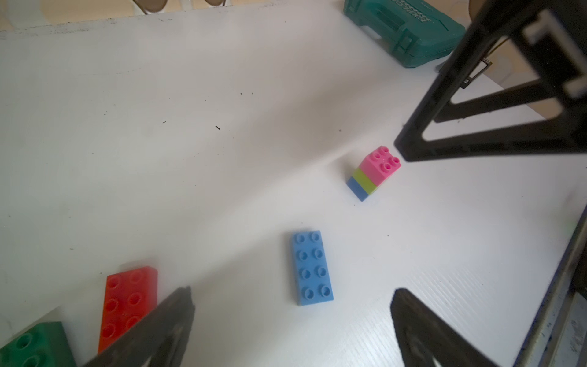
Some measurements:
How far should the jaws open to grab the blue brick located at (312,277), in cm?
3.2 cm
Not the pixel distance, the real one: how far is the blue brick located at (312,277) from the dark green brick located at (49,338), in cm?
20.7 cm
What is the distance between the camera and the blue brick located at (312,277), in cm?
19.8 cm
distance from camera to the dark green brick located at (49,338), in cm?
15.2 cm
